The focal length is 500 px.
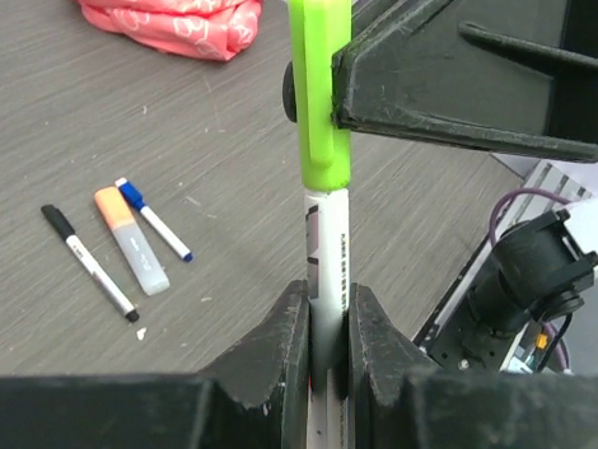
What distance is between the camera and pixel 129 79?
0.605 metres

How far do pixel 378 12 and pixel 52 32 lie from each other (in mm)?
621

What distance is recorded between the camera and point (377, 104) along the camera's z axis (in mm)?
97

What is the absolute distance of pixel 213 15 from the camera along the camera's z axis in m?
0.644

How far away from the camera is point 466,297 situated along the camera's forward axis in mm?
529

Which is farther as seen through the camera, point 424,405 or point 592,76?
point 592,76

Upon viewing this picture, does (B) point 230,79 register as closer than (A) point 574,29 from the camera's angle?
No

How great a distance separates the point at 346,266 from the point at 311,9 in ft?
0.179

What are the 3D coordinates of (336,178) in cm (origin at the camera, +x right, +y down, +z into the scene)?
(0.8, -0.9, 10.3)

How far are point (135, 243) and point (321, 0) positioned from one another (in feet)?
1.346

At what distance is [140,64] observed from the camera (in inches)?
24.63

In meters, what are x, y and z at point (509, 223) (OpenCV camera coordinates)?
(0.275, -0.002, 0.633)

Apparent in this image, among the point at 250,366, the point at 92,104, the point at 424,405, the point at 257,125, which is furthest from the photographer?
the point at 257,125

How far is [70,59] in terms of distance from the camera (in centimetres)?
60.0

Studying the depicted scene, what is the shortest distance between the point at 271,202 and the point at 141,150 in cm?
15.0

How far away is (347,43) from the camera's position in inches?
3.85

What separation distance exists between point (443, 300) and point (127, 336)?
323 mm

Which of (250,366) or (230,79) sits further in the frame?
(230,79)

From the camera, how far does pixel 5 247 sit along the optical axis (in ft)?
1.478

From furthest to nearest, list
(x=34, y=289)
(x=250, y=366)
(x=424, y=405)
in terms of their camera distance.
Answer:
1. (x=34, y=289)
2. (x=250, y=366)
3. (x=424, y=405)

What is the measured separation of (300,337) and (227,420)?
0.063 metres

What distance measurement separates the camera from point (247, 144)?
595 mm

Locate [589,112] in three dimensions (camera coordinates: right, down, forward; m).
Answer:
(0.075, -0.029, 0.124)
